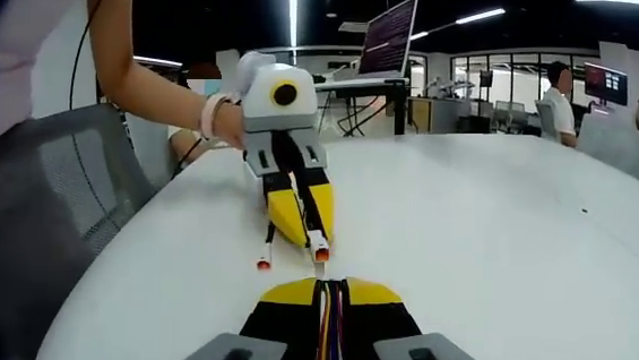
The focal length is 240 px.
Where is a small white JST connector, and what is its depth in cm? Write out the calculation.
Location: (318, 245)
Opposite edges: (316, 230), (321, 262)
Size in pixels = √((321 - 316)² + (262 - 230)²) = 32 px
Real size ≈ 2.4 cm
Depth = focal length · real size / size in pixels = 240 · 2.4 / 32 = 18.0 cm
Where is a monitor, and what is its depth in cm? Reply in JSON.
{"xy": [386, 45], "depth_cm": 62.5}
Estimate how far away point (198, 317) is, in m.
0.118
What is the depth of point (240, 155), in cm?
49.7
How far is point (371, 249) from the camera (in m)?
0.191
